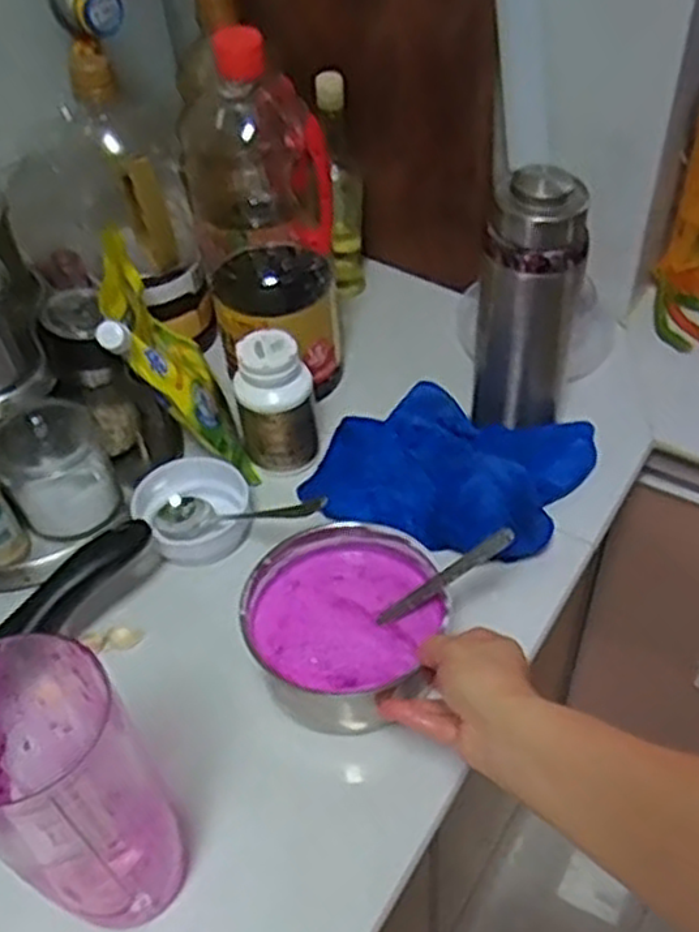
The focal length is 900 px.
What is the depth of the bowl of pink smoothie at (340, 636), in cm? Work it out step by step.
Edges: (238, 620), (448, 620)
Physical span ≈ 14.9 cm
Span in pixels = 448 - 238 = 210 px
Distance from the camera = focal length × physical span / span in pixels = 900 × 14.9 / 210 = 63.9 cm
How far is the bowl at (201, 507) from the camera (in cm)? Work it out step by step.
Edges: (129, 506), (251, 506)
Physical span ≈ 9.8 cm
Span in pixels = 251 - 129 = 122 px
Distance from the camera = focal length × physical span / span in pixels = 900 × 9.8 / 122 = 72.3 cm
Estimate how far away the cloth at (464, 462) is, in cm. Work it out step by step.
Edges: (333, 432), (572, 492)
Physical span ≈ 20.7 cm
Span in pixels = √((572 - 333)² + (492 - 432)²) = 246 px
Distance from the camera = focal length × physical span / span in pixels = 900 × 20.7 / 246 = 75.7 cm
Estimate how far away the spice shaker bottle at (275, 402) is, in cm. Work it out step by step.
Edges: (268, 328), (285, 475)
Physical span ≈ 12.2 cm
Span in pixels = √((285 - 268)² + (475 - 328)²) = 148 px
Distance from the camera = focal length × physical span / span in pixels = 900 × 12.2 / 148 = 74.2 cm
